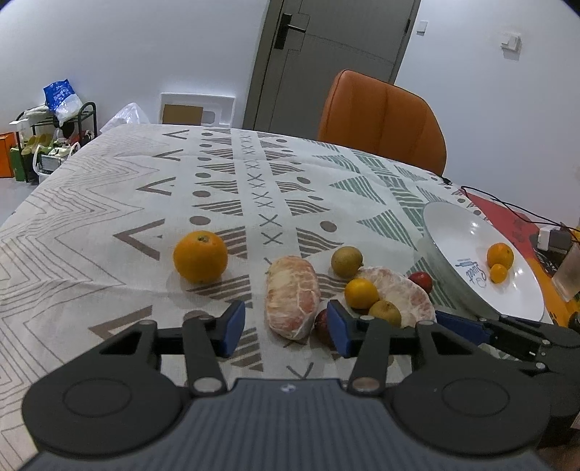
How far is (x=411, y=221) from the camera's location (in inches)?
12.91

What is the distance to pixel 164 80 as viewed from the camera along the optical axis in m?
1.26

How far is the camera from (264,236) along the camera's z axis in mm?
234

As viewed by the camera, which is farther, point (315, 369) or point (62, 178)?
point (62, 178)

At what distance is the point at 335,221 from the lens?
0.913 ft

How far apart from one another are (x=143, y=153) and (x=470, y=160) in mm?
1196

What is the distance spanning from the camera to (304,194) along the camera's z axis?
30.0 cm

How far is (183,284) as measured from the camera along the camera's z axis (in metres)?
0.18

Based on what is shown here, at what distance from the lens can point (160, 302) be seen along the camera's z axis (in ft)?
0.54

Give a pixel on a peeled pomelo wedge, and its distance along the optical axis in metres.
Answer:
(291, 295), 0.179 metres

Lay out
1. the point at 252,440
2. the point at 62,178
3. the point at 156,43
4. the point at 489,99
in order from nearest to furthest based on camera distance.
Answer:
the point at 252,440, the point at 62,178, the point at 489,99, the point at 156,43

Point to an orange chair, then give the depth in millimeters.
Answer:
(384,120), 731 millimeters

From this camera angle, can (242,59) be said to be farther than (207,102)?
No

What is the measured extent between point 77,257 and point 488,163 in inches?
48.84

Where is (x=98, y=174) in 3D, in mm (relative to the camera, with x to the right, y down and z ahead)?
(-226, -80, 256)

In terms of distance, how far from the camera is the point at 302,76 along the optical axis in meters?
1.39

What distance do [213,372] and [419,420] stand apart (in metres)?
0.05

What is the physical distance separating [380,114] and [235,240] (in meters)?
0.70

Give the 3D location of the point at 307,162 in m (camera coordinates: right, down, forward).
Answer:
(0.029, -0.115, 0.381)

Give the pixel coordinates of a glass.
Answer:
(569, 272)
